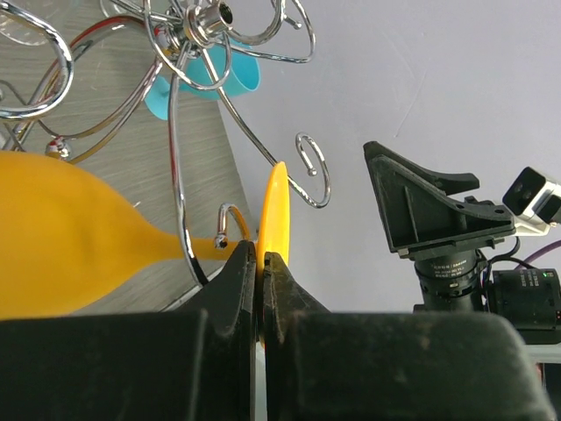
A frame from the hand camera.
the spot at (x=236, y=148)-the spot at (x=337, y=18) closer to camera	the spot at (x=337, y=18)
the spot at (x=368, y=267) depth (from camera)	78 centimetres
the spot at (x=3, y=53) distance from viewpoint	41 centimetres
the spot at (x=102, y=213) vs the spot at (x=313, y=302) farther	the spot at (x=102, y=213)
